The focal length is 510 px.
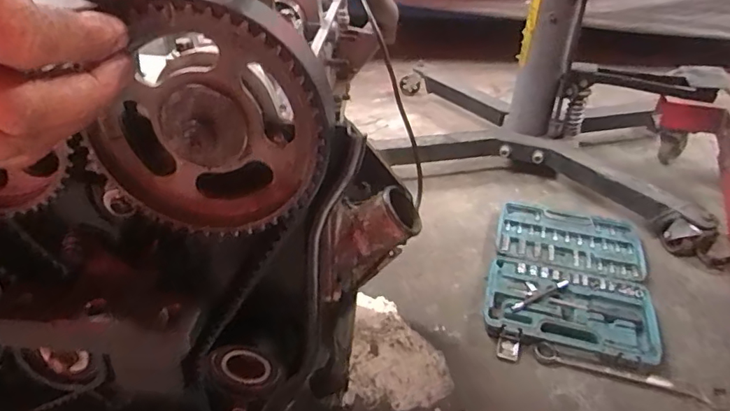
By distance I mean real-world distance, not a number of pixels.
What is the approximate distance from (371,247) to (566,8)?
102.3cm

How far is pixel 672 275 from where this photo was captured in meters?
1.057

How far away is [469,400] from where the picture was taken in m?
0.773

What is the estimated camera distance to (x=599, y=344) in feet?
2.754

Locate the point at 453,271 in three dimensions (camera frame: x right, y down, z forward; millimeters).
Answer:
(175, 131, 1016)

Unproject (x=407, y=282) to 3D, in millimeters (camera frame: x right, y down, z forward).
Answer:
(83, 151, 1002)

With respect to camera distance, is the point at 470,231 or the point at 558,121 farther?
the point at 558,121

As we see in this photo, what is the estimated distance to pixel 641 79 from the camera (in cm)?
125.6

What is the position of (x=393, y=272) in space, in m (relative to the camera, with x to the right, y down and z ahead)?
(0.056, 0.134, 1.021)

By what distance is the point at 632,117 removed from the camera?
1478 millimetres

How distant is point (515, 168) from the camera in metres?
1.362

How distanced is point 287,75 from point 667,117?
143.5cm

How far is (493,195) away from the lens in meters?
1.276

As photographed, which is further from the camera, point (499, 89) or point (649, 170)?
point (499, 89)

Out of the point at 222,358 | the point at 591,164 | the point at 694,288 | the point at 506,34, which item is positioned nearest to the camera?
the point at 222,358

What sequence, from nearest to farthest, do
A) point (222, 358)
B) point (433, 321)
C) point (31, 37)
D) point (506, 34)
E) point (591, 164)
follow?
point (31, 37) → point (222, 358) → point (433, 321) → point (591, 164) → point (506, 34)

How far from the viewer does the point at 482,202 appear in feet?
4.112

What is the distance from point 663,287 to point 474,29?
118.1cm

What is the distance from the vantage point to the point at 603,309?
912 millimetres

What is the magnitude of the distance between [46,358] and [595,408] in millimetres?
744

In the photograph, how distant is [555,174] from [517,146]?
118 millimetres

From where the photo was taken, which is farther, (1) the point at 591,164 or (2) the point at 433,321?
(1) the point at 591,164
